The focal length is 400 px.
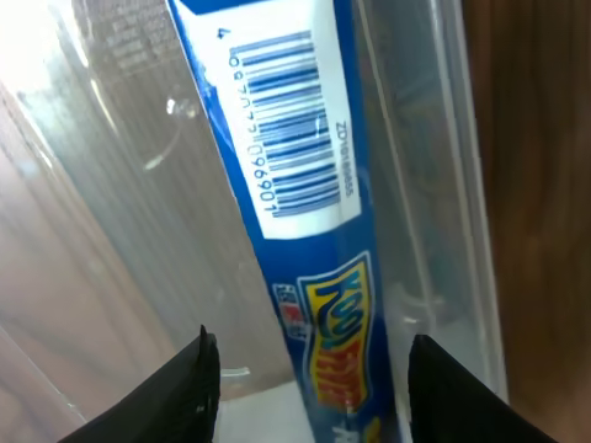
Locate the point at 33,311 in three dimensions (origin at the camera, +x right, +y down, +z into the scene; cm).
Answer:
(-12.2, 4.2, 19.1)

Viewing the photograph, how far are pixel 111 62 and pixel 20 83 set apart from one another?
0.03 meters

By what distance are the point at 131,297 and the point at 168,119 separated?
88 mm

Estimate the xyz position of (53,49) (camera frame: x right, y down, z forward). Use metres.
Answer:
(-0.086, -0.062, 0.146)

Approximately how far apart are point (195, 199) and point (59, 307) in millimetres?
84

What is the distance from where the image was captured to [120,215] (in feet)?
0.58

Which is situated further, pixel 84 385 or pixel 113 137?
pixel 84 385

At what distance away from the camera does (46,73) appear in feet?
0.49

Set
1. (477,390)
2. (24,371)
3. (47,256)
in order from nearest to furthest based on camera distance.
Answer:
(477,390)
(47,256)
(24,371)

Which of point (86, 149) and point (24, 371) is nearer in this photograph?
point (86, 149)

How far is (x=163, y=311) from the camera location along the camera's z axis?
0.654ft

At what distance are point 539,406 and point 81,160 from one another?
31.9 cm

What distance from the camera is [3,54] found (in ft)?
0.47

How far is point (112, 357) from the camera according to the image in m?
0.21

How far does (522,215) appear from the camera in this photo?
7.91 inches

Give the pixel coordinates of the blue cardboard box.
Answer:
[292,147]

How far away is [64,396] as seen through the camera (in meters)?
0.21

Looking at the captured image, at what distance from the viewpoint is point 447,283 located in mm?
213
